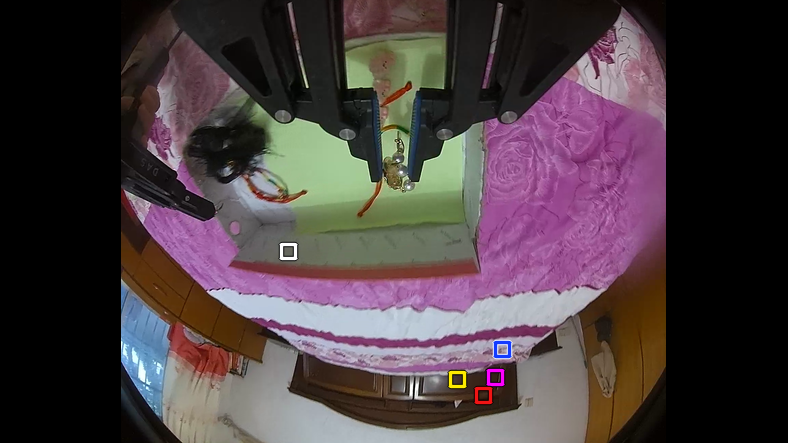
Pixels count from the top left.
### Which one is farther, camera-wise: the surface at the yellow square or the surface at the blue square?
The surface at the yellow square is further away.

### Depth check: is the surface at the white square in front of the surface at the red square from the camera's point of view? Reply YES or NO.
YES

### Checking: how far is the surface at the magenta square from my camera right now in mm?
I'd say 1191 mm.

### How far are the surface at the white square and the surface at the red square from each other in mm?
Estimated: 1807 mm.

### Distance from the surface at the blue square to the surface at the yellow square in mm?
Looks like 717 mm.

